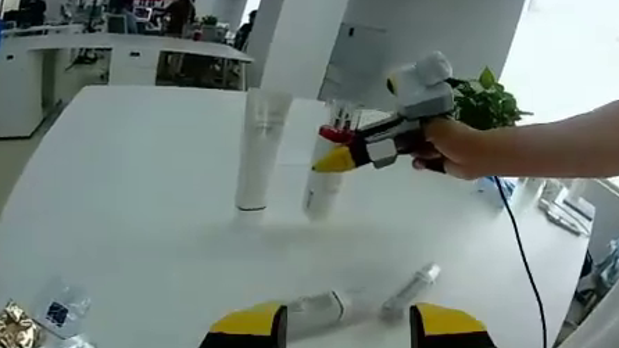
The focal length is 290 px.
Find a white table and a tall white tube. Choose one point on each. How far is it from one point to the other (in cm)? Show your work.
White table: at (124, 223), depth: about 28.9 cm
Tall white tube: at (257, 154), depth: about 33.9 cm
Difference in the image plane: about 19.4 cm
Depth difference = 33.9 - 28.9 = 5.0 cm
Straight-line distance = sqrt(difference in the image plane^2 + depth difference^2) = sqrt(19.4^2 + 5.0^2) = 20.0 cm
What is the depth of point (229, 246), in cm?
33.3
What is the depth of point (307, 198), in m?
0.388
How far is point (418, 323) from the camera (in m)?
0.091
